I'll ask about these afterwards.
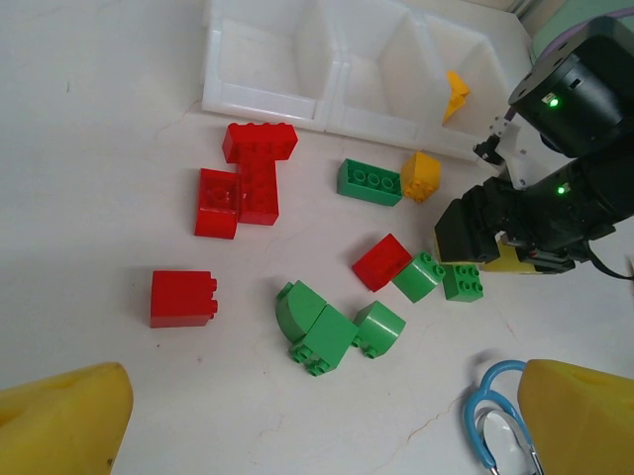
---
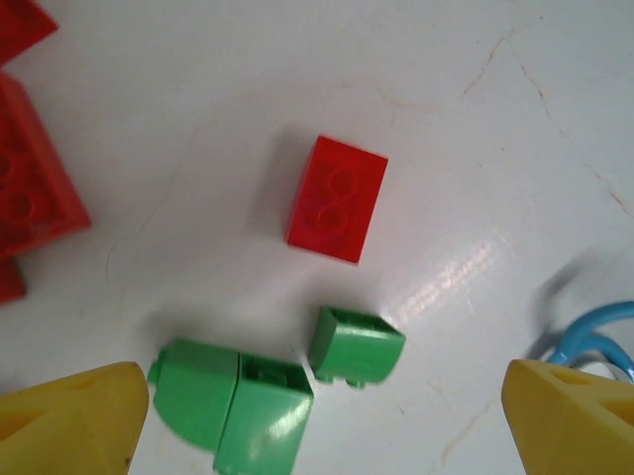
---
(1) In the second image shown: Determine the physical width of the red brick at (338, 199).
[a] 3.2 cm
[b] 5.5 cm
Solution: [a]
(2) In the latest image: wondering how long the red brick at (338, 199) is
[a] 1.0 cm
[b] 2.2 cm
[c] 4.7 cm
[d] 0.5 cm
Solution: [c]
